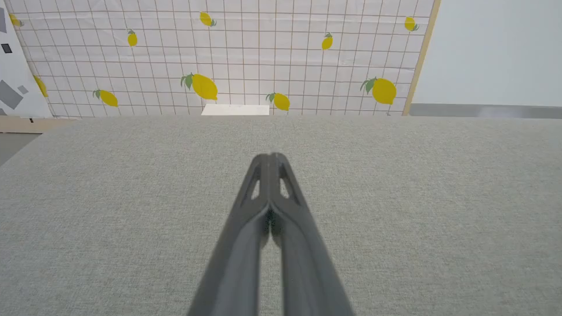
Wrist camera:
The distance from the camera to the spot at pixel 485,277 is 22.2cm.
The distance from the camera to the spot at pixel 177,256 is 22.5cm.
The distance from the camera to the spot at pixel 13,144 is 94.1cm.
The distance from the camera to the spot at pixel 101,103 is 93.8cm.
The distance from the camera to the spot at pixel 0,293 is 19.2cm.
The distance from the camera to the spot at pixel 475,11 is 97.5cm.
